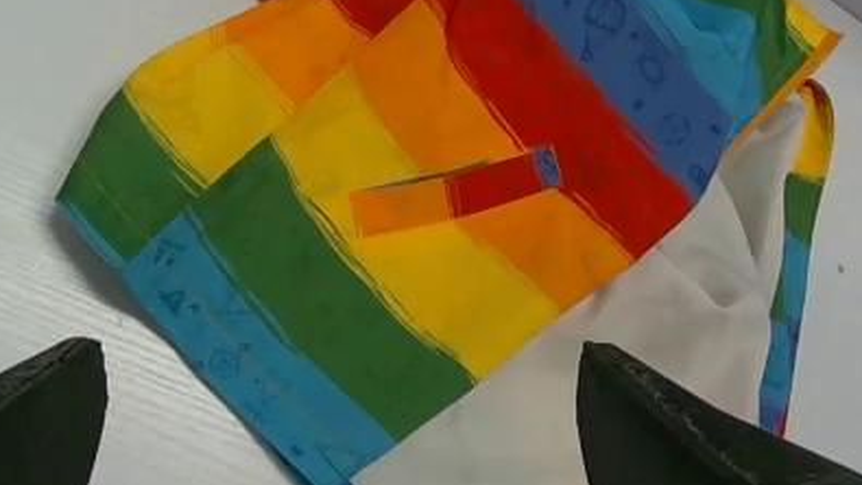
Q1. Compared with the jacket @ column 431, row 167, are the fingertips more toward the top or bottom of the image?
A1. The fingertips are closer to the bottom edge than the jacket @ column 431, row 167.

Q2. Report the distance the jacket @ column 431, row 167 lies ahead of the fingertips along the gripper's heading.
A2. 252 millimeters in the pointing direction.

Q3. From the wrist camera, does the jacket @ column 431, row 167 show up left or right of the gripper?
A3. Hmm, right.

